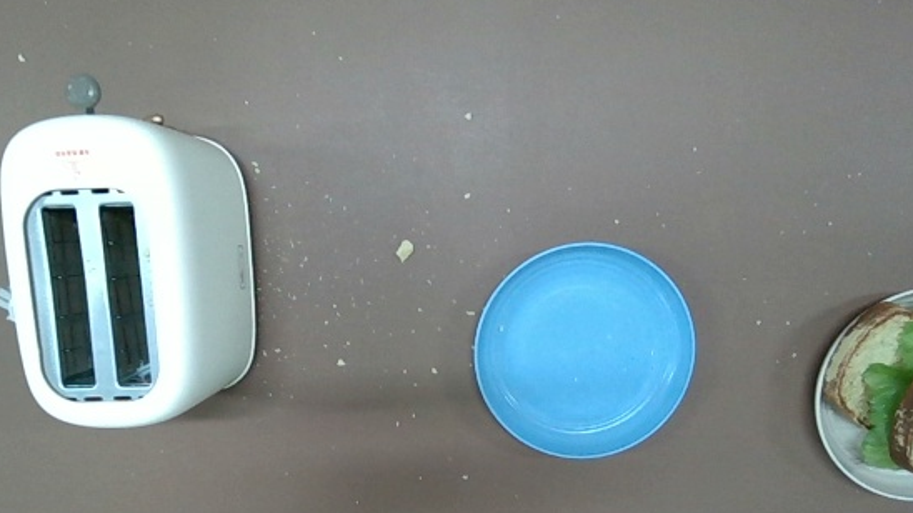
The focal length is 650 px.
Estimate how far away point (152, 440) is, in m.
0.637
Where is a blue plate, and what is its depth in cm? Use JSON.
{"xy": [585, 348], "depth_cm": 59.8}
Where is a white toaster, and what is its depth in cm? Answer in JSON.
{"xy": [127, 267], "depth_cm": 47.9}
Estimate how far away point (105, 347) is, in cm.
45.9
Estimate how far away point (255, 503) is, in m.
0.644
